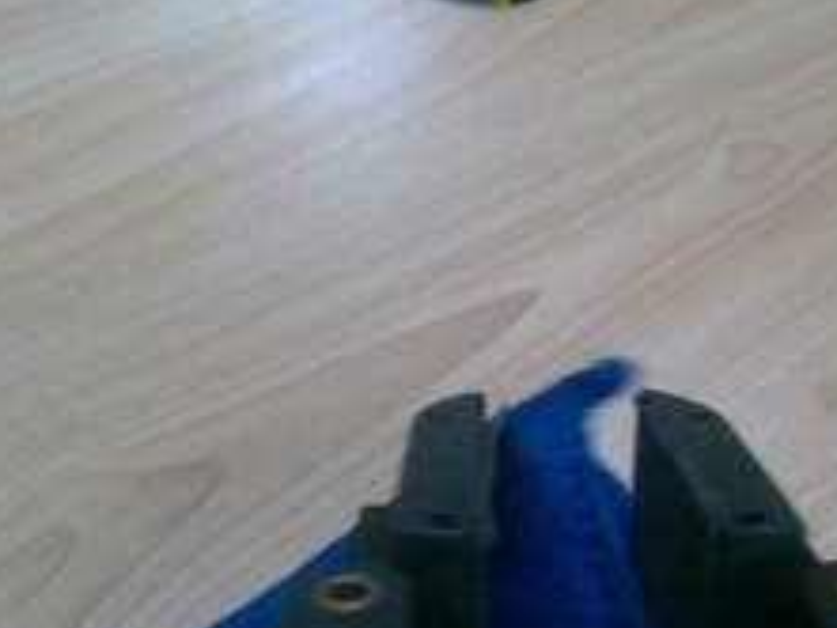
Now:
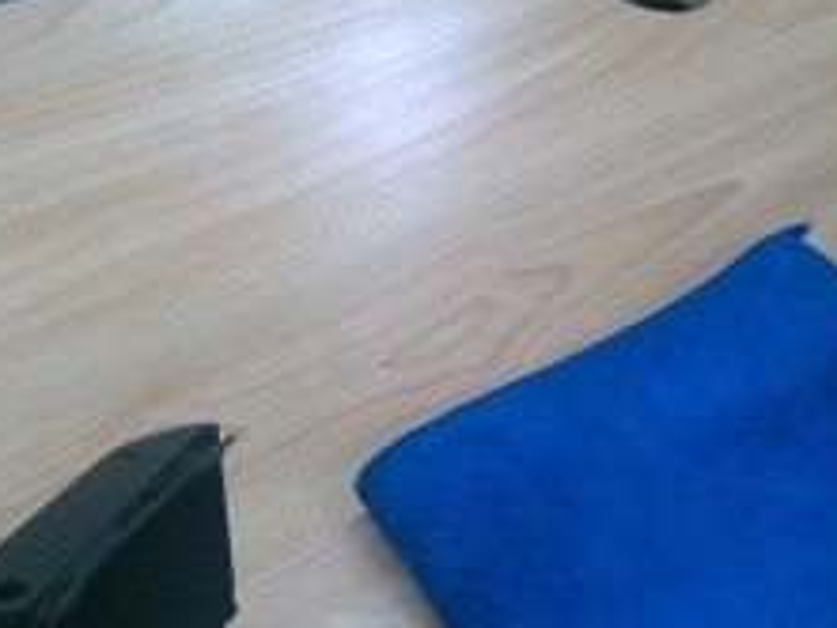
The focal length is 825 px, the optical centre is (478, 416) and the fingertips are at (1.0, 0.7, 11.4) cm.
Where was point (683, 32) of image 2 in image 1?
[499, 39]
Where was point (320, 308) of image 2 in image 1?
out of view
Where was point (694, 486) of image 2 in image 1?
out of view
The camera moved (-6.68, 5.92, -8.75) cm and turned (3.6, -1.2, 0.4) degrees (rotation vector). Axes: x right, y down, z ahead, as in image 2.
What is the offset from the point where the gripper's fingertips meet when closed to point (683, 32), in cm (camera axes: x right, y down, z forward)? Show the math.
Match in image 1: (499, 39)
Lens distortion: small
Corrected for the turn = (499, 39) rotated by (-3.6, 1.2, -0.4) degrees = (513, 100)
Disparity in x = 513 - 683 = -170 px
Pixels from centre = 513 - 478 = 35 px
Depth = (focal length * move right - pixels from centre * move ahead) / disparity = (825 * (-6.68) - 35 * (-8.75)) / (-170) = (-5511 - (-306.25)) / (-170) = -5204.75 / (-170) = 30.6 cm
Right of the camera ~ 7.7 cm
Down from the camera ~ -14.4 cm
From the fingertips = (right, down, depth) - fingertips = (7.7, -14.4, 30.6) - (1.0, 0.7, 11.4) = (6.7, -15.1, 19.2) cm
Is that point where the fingertips would close? no
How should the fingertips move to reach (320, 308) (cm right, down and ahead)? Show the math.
Match in image 1: out of view, so can't triangulate
Estimated depth ~ 21.2 cm
Right of the camera = (x - centre x) * depth / focal length = (320 - 478) * 21.2 / 825 = -4.1 cm
Down from the camera = (y - centre y) * depth / focal length = (308 - 416) * 21.2 / 825 = -2.8 cm
From the fingertips = (right, down, depth) - fingertips = (-4.1, -2.8, 21.2) - (1.0, 0.7, 11.4) = (-5.1, -3.5, 9.8) cm
Is that point where the fingertips would close? no
